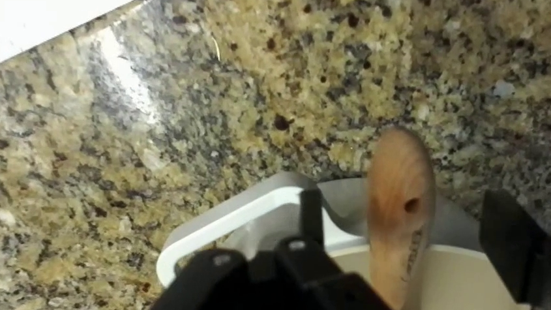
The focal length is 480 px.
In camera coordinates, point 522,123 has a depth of 0.292 metres.
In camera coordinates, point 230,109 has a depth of 0.292 metres.
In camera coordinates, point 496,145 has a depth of 0.297 metres.
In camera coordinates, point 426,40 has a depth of 0.276 metres.
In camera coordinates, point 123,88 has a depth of 0.288 metres.
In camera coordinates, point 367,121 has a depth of 0.293 metres.
